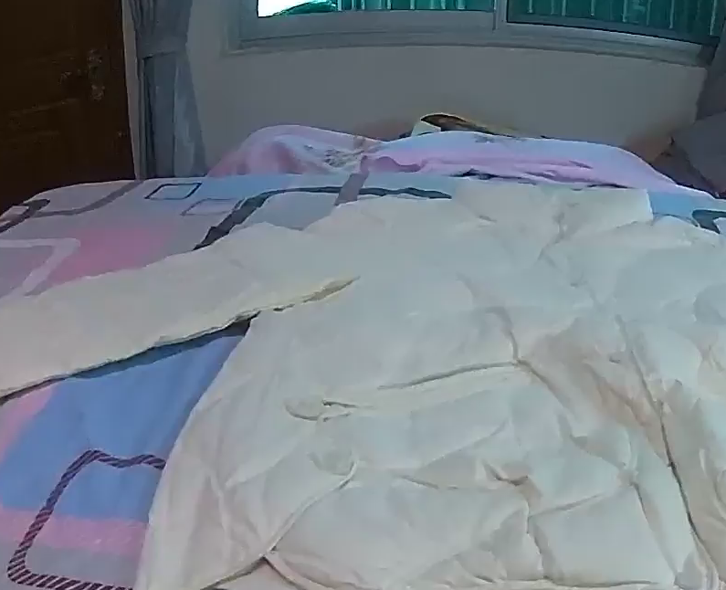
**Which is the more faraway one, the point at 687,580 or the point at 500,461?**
point at 500,461

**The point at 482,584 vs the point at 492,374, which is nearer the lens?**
point at 482,584

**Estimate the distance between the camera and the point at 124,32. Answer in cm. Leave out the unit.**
195.7

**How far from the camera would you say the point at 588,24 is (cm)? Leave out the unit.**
197.1

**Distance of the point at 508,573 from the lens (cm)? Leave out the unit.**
25.7

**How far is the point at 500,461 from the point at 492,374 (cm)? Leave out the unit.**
10.9

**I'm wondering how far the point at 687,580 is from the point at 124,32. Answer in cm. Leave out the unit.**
216.5

